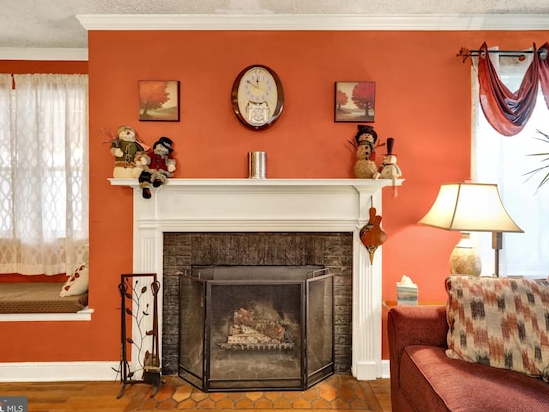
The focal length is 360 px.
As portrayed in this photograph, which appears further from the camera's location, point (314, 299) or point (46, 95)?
point (46, 95)

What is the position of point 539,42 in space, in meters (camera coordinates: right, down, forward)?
(1.87, -1.15, 2.51)

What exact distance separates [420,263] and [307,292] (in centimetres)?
87

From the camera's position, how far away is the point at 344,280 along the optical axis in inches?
99.0

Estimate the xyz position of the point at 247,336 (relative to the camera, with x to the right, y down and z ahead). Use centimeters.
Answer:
(-18, 88, 242)

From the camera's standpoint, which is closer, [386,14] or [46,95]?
[386,14]

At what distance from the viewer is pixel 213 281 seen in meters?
2.28

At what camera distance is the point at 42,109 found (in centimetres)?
292

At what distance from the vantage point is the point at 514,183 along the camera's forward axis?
2507 millimetres

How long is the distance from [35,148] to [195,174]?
4.80 feet

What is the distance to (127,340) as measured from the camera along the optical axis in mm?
2412

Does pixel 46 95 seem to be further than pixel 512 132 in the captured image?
Yes

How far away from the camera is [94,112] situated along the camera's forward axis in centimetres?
250

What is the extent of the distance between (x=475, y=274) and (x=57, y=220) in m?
3.09

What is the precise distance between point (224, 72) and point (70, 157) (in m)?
1.47

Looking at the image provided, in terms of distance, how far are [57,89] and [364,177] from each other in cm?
254

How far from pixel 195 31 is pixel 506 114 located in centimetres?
220

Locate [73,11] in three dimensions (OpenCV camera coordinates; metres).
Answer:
(-1.35, -1.30, 2.42)

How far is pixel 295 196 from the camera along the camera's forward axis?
2.47m

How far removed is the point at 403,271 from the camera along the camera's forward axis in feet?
8.33

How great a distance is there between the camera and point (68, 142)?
2921 mm
